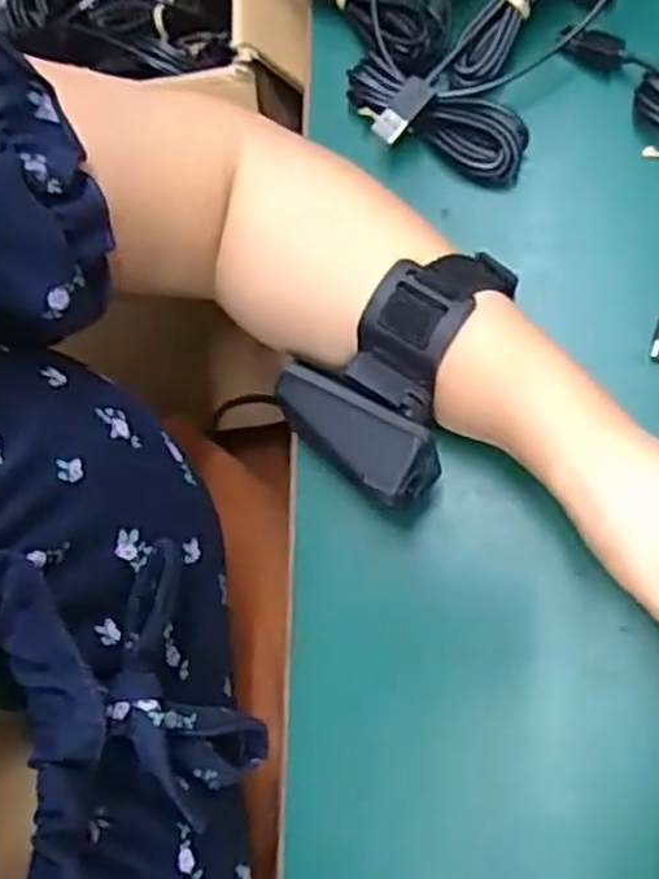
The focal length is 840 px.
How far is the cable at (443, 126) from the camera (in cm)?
37.7
